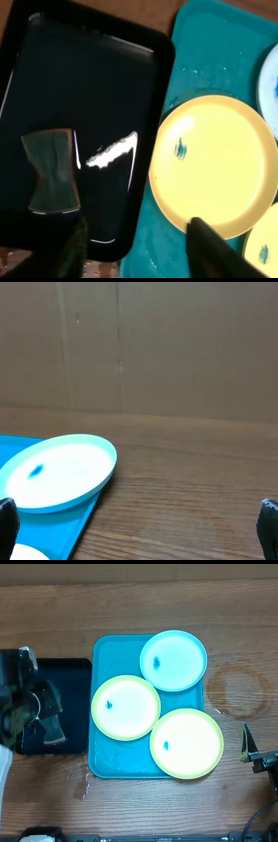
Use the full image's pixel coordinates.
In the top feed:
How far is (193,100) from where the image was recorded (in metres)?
0.323

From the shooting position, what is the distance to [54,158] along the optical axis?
27.4 centimetres

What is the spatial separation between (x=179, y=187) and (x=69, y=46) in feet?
0.740

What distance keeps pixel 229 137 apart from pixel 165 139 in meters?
0.094

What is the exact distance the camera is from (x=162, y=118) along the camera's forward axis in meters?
0.333

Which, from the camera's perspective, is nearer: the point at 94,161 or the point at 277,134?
the point at 94,161

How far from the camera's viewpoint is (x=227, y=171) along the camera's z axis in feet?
1.134

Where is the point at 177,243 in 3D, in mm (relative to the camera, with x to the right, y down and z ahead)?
(50, 137, 328)

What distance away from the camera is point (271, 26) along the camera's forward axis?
1.210 ft

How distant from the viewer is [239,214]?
34.4 cm

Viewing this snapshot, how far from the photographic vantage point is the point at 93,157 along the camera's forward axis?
1.010ft

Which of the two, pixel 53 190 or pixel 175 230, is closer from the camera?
pixel 53 190

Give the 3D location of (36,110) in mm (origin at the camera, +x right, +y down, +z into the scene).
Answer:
(-121, -33, 296)

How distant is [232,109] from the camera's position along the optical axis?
0.342 meters

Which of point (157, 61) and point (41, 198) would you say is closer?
point (41, 198)

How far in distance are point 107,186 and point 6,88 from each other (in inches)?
6.53

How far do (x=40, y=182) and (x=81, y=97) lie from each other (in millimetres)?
111
